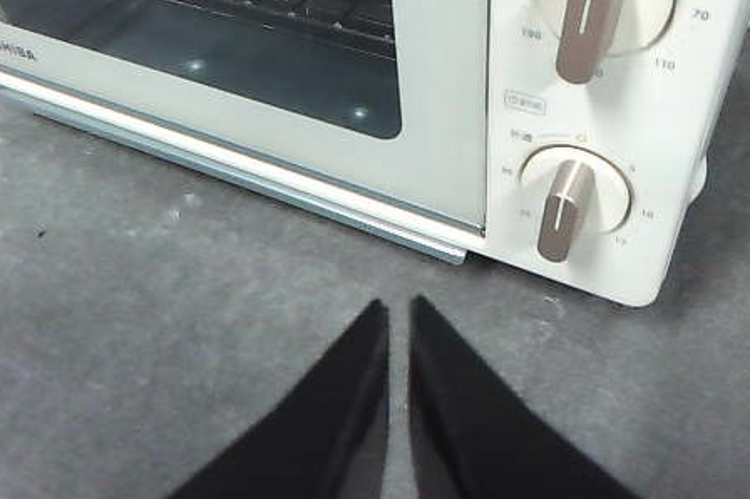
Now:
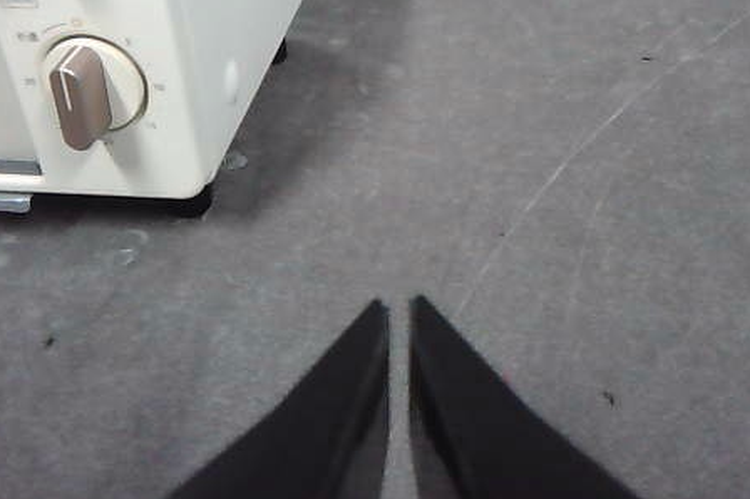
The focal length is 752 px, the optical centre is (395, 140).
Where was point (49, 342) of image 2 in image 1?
hidden
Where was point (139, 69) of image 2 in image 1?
[631, 192]
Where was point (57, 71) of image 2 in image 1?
[558, 195]
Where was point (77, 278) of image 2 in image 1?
[497, 346]
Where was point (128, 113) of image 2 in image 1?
[603, 226]
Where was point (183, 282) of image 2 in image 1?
[605, 386]
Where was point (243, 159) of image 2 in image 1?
hidden
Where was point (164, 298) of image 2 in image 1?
[587, 403]
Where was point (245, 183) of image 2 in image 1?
hidden
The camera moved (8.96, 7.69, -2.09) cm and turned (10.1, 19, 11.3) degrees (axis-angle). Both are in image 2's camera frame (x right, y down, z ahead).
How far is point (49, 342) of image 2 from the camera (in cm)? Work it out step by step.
Match in image 1: hidden, so can't triangulate
Estimated depth ≈ 27.1 cm
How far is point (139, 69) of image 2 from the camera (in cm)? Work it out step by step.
Match in image 1: (631, 192)
Lens distortion: small
With the camera's turn undone = (631, 192) rotated by (-10.1, -19, -11.3) degrees = (396, 300)
Parallax in x = 396 − 139 = 257 px
Pixels from centre = 396 − 395 = 1 px
Depth = (focal length × move right − pixels from centre × move ahead) ÷ parallax = (752 × 8.96 − 1 × (-2.09)) ÷ 257 = (6737.92 − (-2.09)) ÷ 257 = 6740.01 ÷ 257 = 26.2 cm
